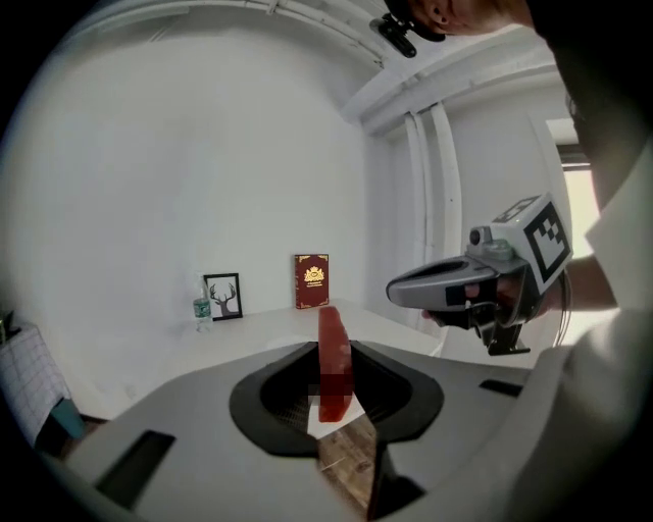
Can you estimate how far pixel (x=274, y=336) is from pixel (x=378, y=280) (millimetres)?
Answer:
778
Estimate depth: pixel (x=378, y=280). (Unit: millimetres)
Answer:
1036
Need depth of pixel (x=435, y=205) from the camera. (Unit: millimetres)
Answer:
680
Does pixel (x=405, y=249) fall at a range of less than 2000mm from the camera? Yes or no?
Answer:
yes
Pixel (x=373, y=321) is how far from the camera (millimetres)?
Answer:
592
